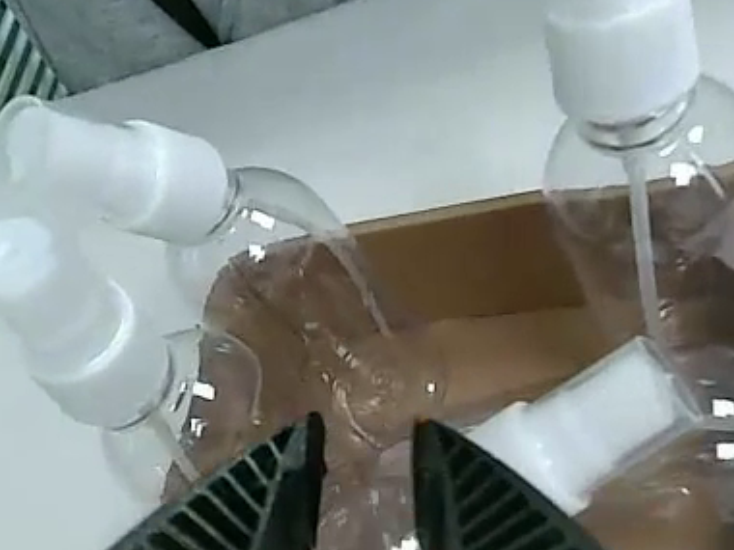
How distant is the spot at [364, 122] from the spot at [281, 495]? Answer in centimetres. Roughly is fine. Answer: About 26 cm.
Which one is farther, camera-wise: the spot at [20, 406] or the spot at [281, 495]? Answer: The spot at [20, 406].
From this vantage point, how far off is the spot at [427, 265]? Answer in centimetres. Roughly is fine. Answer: About 26 cm.
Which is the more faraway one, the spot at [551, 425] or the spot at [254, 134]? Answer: The spot at [254, 134].
